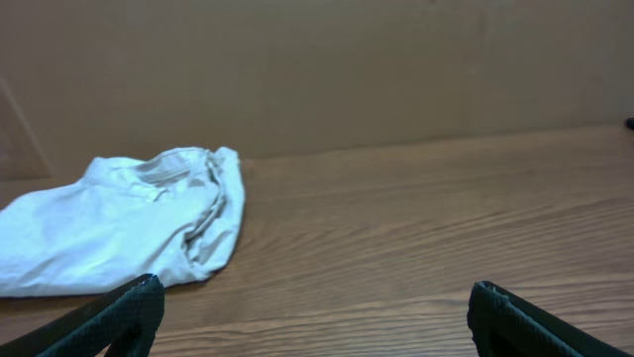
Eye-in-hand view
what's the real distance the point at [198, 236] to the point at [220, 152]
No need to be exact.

200 millimeters

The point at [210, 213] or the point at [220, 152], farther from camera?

the point at [220, 152]

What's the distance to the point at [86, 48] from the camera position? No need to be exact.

505 millimeters

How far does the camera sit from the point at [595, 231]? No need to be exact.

386 millimeters

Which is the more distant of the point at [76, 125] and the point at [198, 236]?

the point at [76, 125]

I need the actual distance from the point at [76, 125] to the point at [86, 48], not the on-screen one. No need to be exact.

139 millimeters

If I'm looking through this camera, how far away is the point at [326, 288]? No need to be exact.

331 millimeters

